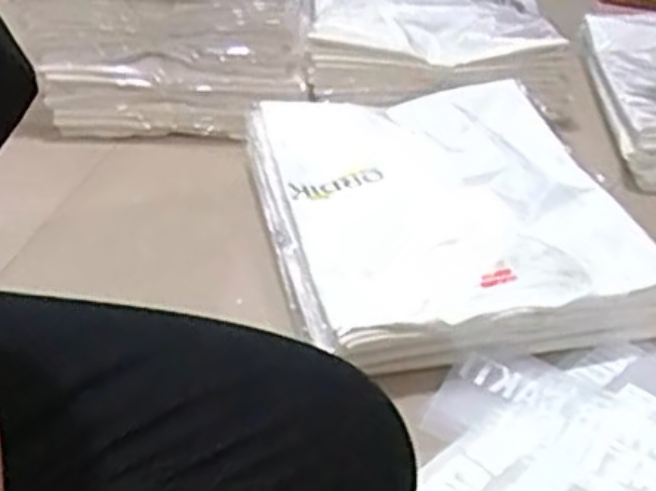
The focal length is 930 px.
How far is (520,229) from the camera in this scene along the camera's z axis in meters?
0.760

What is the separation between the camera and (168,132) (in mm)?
1009

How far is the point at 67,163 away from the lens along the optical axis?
1.047 metres

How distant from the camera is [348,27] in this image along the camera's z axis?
1.072 m

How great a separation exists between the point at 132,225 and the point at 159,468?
644 millimetres

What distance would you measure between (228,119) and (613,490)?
21.50 inches

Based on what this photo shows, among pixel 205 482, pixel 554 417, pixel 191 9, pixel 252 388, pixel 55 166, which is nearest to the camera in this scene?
pixel 205 482

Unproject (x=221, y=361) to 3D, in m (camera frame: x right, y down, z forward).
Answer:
(-0.056, 0.061, 0.486)

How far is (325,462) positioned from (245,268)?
0.544 meters

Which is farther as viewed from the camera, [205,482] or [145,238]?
[145,238]

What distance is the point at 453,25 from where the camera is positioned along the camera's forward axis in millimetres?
1016

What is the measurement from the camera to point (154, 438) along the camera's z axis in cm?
43.5

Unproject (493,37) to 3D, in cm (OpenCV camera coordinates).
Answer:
(18.2, -22.9, 103.1)

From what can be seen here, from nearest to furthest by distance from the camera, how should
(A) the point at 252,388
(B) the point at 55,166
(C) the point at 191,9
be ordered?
1. (A) the point at 252,388
2. (C) the point at 191,9
3. (B) the point at 55,166

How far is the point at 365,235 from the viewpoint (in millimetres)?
755

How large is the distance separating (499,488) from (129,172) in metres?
0.590

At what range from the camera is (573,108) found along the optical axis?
1032mm

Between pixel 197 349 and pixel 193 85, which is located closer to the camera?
pixel 197 349

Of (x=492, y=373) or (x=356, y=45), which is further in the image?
(x=356, y=45)

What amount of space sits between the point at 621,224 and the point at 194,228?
45.5 cm

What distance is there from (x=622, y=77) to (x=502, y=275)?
40.1 centimetres

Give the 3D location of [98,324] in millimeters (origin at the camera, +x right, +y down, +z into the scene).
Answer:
(-119, 41, 478)

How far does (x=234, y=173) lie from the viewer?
985 millimetres
